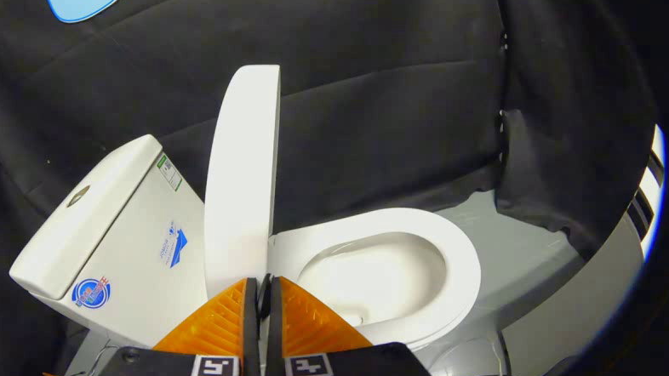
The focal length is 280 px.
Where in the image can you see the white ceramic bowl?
(374,276)

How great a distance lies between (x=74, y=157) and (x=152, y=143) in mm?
501

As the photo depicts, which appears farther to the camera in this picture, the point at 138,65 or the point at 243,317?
the point at 138,65

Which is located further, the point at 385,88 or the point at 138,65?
the point at 385,88

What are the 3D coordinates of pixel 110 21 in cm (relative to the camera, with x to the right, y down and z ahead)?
(-51.0, -47.3, 39.0)

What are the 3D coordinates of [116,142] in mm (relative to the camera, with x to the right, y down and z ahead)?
(-595, -142, 589)

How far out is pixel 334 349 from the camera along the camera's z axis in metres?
0.083

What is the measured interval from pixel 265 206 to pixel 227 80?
594mm

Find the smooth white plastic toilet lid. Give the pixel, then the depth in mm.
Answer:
[243,174], 135 mm

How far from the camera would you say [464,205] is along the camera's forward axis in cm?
103.4

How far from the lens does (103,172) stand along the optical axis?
0.313 m

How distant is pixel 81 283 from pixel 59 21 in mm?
774

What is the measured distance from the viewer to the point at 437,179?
986mm

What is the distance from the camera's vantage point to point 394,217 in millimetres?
548

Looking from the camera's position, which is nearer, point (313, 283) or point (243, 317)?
point (243, 317)

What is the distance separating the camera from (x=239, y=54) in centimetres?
56.1

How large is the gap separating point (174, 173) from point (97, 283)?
0.277 meters

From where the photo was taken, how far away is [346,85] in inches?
27.02

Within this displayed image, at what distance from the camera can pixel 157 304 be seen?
11.27 inches
